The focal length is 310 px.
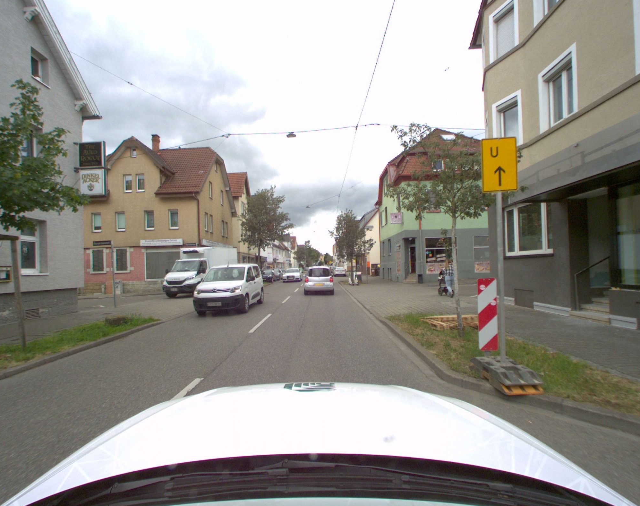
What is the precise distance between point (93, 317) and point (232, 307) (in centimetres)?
494

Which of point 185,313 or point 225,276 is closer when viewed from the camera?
point 185,313

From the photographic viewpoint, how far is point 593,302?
26.4 feet

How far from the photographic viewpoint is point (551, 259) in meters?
8.73

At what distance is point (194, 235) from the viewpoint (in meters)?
23.6

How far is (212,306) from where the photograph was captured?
1049cm

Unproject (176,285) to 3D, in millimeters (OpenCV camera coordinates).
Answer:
(-7985, 1803, 16791)

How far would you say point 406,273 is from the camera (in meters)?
24.6

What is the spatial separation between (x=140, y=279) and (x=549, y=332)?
2533 cm

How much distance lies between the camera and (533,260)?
9.44 meters

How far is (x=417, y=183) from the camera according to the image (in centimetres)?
758

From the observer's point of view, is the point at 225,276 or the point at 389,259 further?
the point at 389,259

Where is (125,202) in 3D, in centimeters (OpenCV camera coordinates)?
(-1524, -388, 2367)

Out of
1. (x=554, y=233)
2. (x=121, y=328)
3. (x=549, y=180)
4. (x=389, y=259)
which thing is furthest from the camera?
(x=389, y=259)

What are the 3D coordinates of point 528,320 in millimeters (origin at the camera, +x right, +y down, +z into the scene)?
(4971, 1616, 7678)

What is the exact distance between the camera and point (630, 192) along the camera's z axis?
22.3ft

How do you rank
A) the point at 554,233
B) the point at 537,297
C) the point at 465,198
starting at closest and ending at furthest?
the point at 554,233, the point at 537,297, the point at 465,198

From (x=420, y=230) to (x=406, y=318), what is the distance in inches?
665

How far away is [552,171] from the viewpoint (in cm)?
689

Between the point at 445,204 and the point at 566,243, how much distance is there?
12.4ft

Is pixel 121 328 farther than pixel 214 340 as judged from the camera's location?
Yes

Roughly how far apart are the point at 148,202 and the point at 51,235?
14.2 meters

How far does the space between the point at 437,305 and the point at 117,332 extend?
9812mm
